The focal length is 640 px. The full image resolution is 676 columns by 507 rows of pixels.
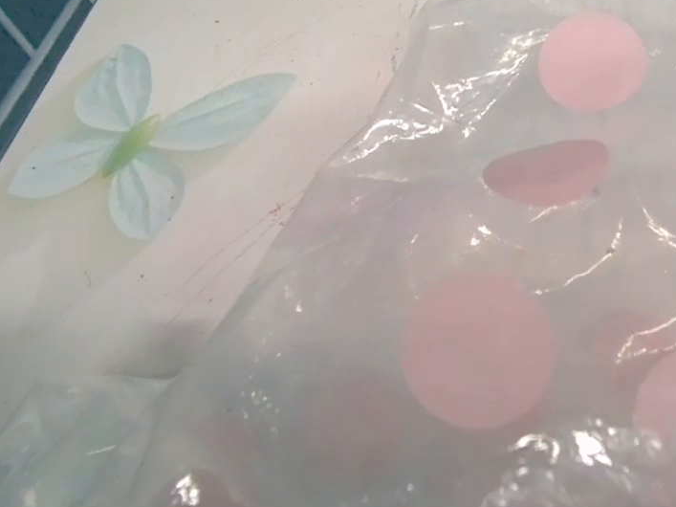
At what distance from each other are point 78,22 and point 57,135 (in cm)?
17.2

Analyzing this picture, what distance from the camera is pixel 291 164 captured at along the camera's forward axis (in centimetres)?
25.1

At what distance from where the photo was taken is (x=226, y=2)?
0.317 m

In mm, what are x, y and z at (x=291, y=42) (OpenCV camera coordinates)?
(-19, -87, 288)

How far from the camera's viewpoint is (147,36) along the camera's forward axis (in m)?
0.323

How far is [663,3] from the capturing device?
223 mm

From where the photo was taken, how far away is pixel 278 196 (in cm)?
24.5

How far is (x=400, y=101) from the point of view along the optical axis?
0.247 metres

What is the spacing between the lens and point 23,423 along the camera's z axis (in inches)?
9.21

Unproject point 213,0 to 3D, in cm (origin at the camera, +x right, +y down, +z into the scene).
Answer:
(-5.7, -11.5, 32.2)

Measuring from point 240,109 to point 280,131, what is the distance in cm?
2.5

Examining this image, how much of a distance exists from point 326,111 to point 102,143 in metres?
0.095

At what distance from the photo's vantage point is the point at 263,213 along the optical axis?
243 millimetres

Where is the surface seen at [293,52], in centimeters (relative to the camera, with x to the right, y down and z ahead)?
(-1.8, -8.2, 28.4)

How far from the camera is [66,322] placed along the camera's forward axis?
0.249 m
